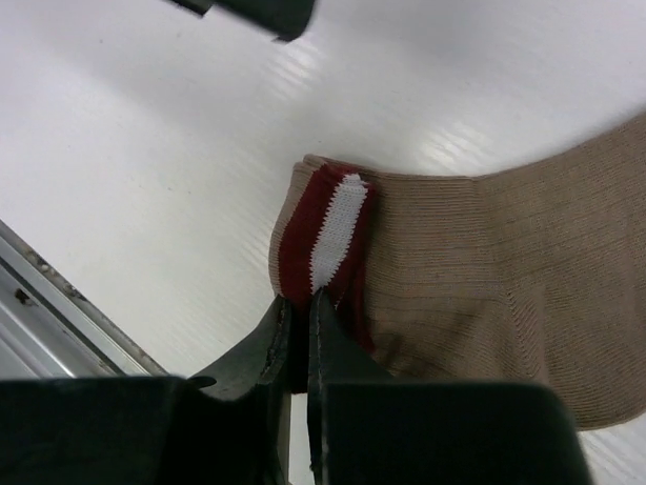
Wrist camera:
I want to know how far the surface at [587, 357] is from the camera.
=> The camera is 129 millimetres from the surface at [587, 357].
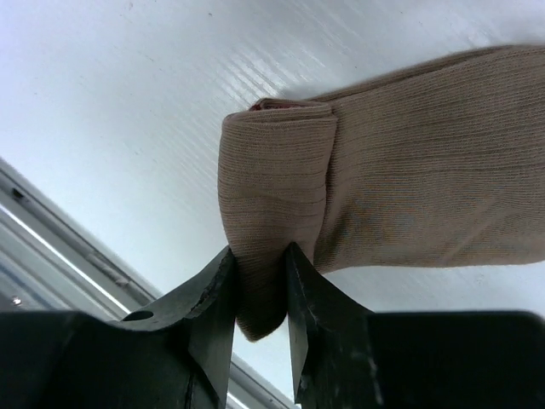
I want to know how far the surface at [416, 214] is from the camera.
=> The camera is 133 millimetres from the surface at [416, 214].
